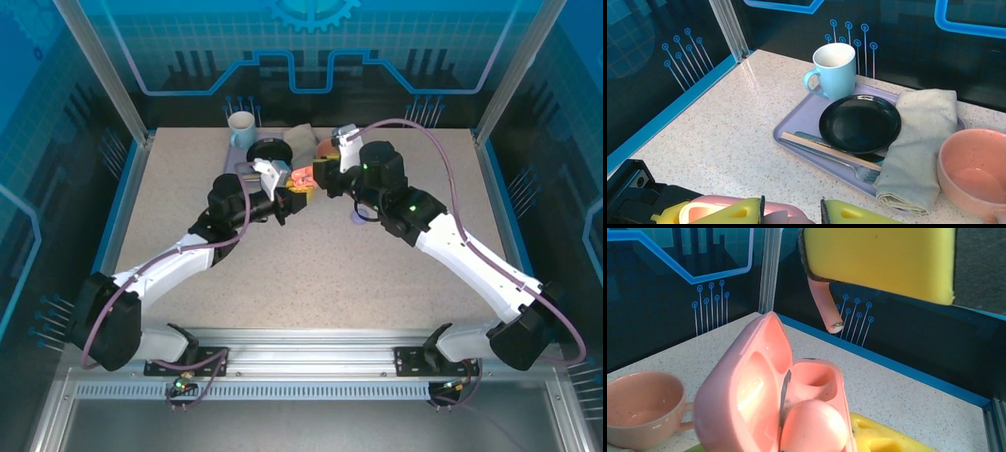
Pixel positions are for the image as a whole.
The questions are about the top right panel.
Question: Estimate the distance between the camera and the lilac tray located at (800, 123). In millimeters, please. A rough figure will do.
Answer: The estimated depth of the lilac tray located at (800, 123) from the camera is 589mm.

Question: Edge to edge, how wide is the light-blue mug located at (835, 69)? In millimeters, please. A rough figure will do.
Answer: The width of the light-blue mug located at (835, 69) is 94mm.

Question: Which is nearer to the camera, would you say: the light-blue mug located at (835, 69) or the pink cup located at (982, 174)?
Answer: Between the light-blue mug located at (835, 69) and the pink cup located at (982, 174), the one closer to the camera is the pink cup.

